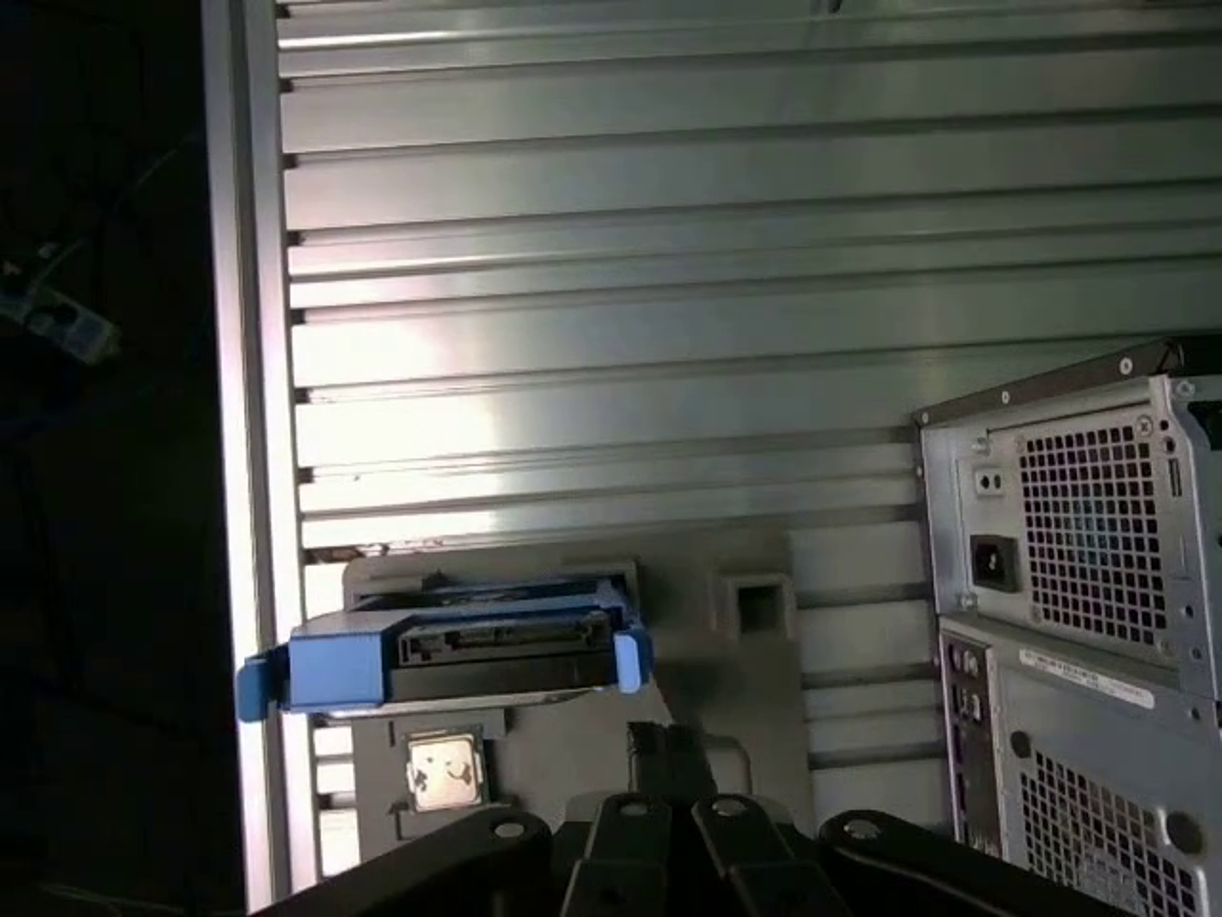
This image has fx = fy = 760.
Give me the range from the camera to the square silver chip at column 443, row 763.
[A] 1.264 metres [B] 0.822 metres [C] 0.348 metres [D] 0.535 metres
[C] 0.348 metres

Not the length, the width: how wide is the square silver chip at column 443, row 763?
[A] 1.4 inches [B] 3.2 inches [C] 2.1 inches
[A] 1.4 inches

